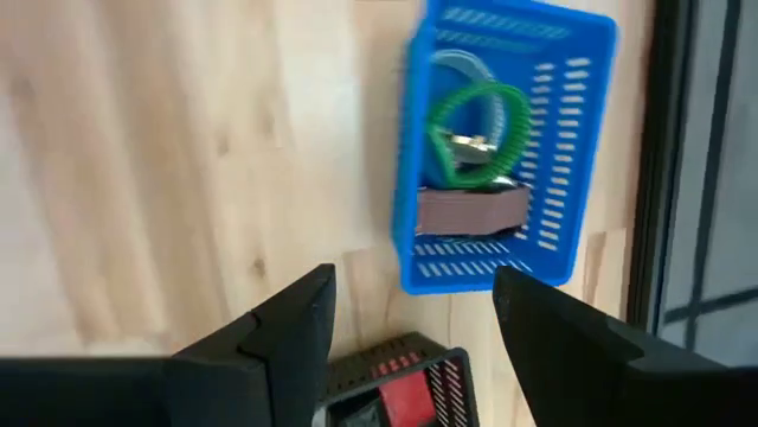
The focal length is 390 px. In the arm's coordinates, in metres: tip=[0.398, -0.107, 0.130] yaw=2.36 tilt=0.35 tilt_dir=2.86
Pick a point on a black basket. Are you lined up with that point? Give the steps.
Black basket: at (444, 380)
Spot straight below the gripper: (328, 206)
Offset right in the image ≈ 0.070 m
Offset up in the image ≈ -0.116 m
Image right, in the arm's axes = (cos(yaw), sin(yaw)) = (cos(2.36), sin(2.36)) = (-0.710, 0.704)
Image up, in the arm's axes = (-sin(yaw), cos(yaw)) = (-0.704, -0.710)
Move = offset right × image right + offset up × image up = 0.070 × (-0.710, 0.704) + (-0.116) × (-0.704, -0.710) = (0.032, 0.132) m
New position = tip + move = (0.398, -0.107) + (0.032, 0.132) = (0.430, 0.025) m
Distance to move = √(0.032² + 0.132²) = 0.136 m
Lined up (within 0.02 m)? 0.136 ≥ 0.02, so no
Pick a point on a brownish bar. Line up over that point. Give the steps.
Brownish bar: at (470, 210)
Spot straight below the gripper: (328, 206)
Offset right in the image ≈ 0.065 m
Offset up in the image ≈ 0.004 m
Image right, in the arm's axes = (cos(yaw), sin(yaw)) = (cos(2.36), sin(2.36)) = (-0.710, 0.704)
Image up, in the arm's axes = (-sin(yaw), cos(yaw)) = (-0.704, -0.710)
Move = offset right × image right + offset up × image up = 0.065 × (-0.710, 0.704) + 0.004 × (-0.704, -0.710) = (-0.049, 0.043) m
New position = tip + move = (0.398, -0.107) + (-0.049, 0.043) = (0.349, -0.064) m
Distance to move = √((-0.049)² + 0.043²) = 0.065 m
Lined up before moving (within 0.02 m)? 0.065 ≥ 0.02, so no
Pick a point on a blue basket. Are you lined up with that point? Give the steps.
Blue basket: at (582, 141)
Spot straight below the gripper: (328, 206)
Offset right in the image ≈ 0.137 m
Offset up in the image ≈ 0.040 m
Image right, in the arm's axes = (cos(yaw), sin(yaw)) = (cos(2.36), sin(2.36)) = (-0.710, 0.704)
Image up, in the arm's axes = (-sin(yaw), cos(yaw)) = (-0.704, -0.710)
Move = offset right × image right + offset up × image up = 0.137 × (-0.710, 0.704) + 0.040 × (-0.704, -0.710) = (-0.125, 0.068) m
New position = tip + move = (0.398, -0.107) + (-0.125, 0.068) = (0.273, -0.039) m
Distance to move = √((-0.125)² + 0.068²) = 0.142 m
Lined up (within 0.02 m)? 0.142 ≥ 0.02, so no
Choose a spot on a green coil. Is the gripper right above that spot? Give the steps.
Green coil: at (481, 119)
Spot straight below the gripper: (328, 206)
Offset right in the image ≈ 0.094 m
Offset up in the image ≈ 0.053 m
Image right, in the arm's axes = (cos(yaw), sin(yaw)) = (cos(2.36), sin(2.36)) = (-0.710, 0.704)
Image up, in the arm's axes = (-sin(yaw), cos(yaw)) = (-0.704, -0.710)
Move = offset right × image right + offset up × image up = 0.094 × (-0.710, 0.704) + 0.053 × (-0.704, -0.710) = (-0.104, 0.029) m
New position = tip + move = (0.398, -0.107) + (-0.104, 0.029) = (0.294, -0.078) m
Distance to move = √((-0.104)² + 0.029²) = 0.108 m
Lined up (within 0.02 m)? 0.108 ≥ 0.02, so no
